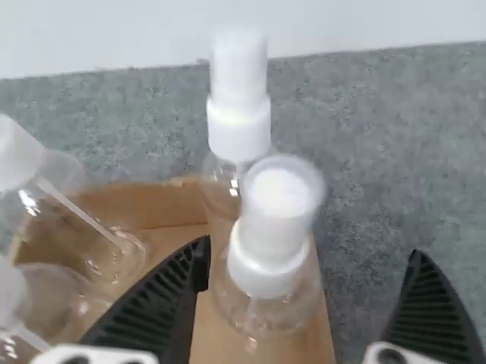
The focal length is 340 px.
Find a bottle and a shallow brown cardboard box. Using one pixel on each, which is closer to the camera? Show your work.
Bottle: at (238, 101), depth ≈ 11.7 cm
Shallow brown cardboard box: at (164, 214), depth ≈ 22.3 cm
Comparison: 11.7 < 22.3
Closer: bottle
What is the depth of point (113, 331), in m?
0.078
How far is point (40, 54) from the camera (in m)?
0.318
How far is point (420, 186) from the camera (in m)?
0.246
